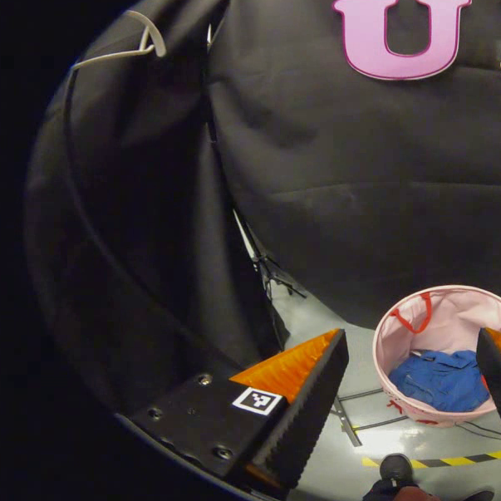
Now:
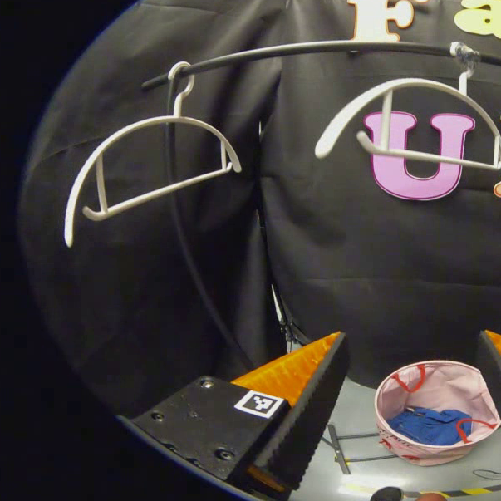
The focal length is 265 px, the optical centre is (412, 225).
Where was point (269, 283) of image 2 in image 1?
[229, 210]
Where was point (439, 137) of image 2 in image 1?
[427, 13]
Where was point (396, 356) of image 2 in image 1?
[393, 282]
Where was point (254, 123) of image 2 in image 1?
[202, 29]
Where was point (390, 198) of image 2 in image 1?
[368, 81]
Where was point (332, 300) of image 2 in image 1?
[307, 220]
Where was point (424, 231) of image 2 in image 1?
[414, 117]
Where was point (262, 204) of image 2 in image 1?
[212, 113]
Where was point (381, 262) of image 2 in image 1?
[363, 161]
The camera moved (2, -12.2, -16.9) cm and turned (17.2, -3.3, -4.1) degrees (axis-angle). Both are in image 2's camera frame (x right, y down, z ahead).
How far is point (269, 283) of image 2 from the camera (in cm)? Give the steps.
Same point in image 1: (229, 210)
Lens distortion: too large to triangulate
Depth ≈ 81.9 cm
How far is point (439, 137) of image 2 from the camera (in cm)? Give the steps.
Same point in image 1: (427, 13)
Lens distortion: too large to triangulate
Depth ≈ 72.3 cm
